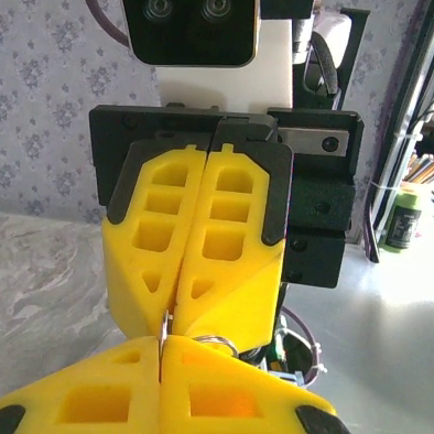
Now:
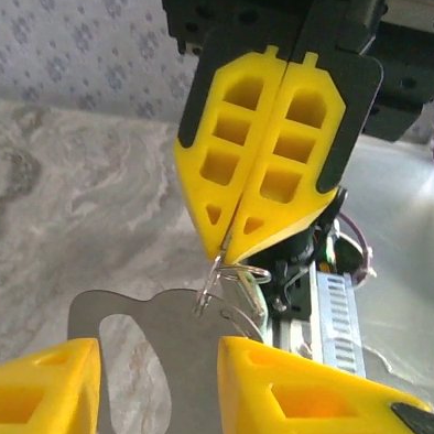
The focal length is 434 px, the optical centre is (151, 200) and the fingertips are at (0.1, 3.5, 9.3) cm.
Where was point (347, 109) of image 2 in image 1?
[271, 176]
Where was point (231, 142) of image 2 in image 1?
[164, 213]
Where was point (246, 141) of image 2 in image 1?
[179, 211]
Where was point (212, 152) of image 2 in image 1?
[144, 224]
